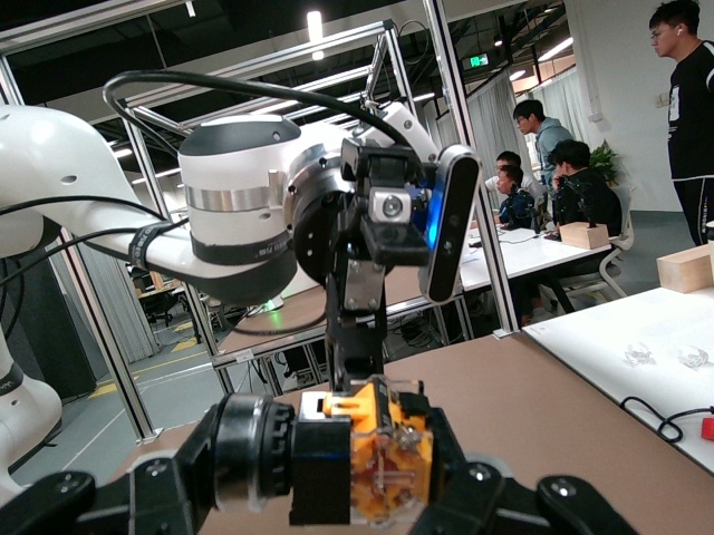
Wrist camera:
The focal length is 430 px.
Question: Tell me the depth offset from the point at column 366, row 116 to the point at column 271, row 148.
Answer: The front-to-back separation from the point at column 366, row 116 back to the point at column 271, row 148 is 6.4 cm.

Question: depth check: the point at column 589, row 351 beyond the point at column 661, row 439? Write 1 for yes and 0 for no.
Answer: 1

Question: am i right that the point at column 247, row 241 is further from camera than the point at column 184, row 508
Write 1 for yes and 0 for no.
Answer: 1

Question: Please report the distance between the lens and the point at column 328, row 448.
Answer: The picture puts the point at column 328, row 448 at a depth of 12.4 cm.

